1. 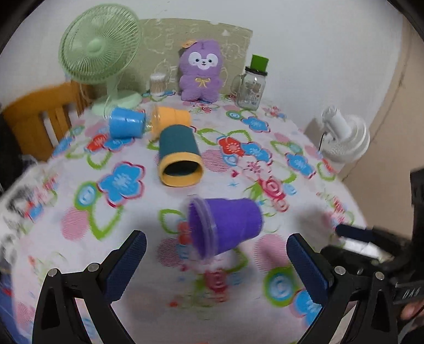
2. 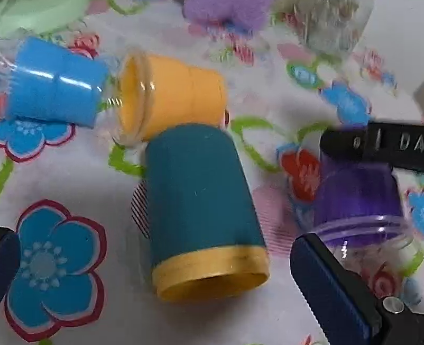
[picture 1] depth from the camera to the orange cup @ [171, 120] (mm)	310
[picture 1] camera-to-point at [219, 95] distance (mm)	585
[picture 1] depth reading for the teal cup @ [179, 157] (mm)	228
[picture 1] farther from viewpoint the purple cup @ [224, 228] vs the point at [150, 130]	point at [150, 130]
